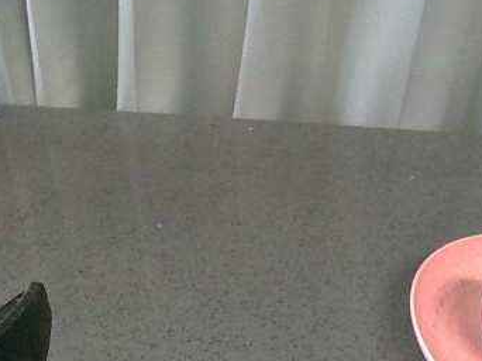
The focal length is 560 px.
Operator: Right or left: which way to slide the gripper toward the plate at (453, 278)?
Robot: Right.
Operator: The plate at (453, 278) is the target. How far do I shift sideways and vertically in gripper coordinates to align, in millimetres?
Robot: Right 180 millimetres; down 218 millimetres.
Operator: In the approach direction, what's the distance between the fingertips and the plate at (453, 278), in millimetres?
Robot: About 277 millimetres.
